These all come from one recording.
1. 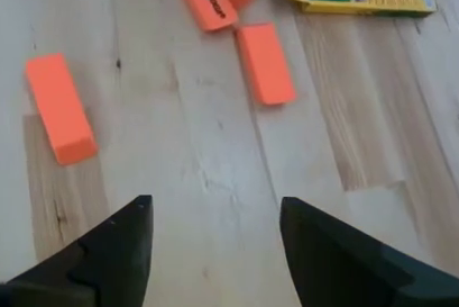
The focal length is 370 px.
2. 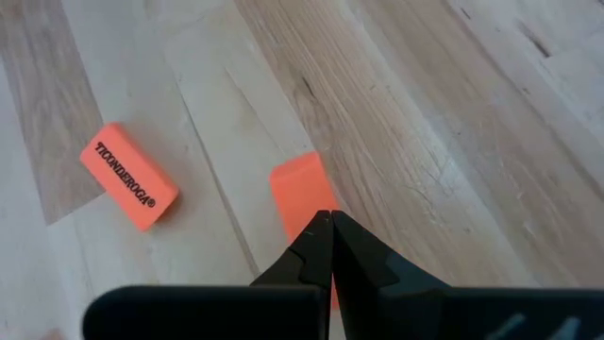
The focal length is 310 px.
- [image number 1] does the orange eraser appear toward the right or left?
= left
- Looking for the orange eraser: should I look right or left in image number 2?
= left
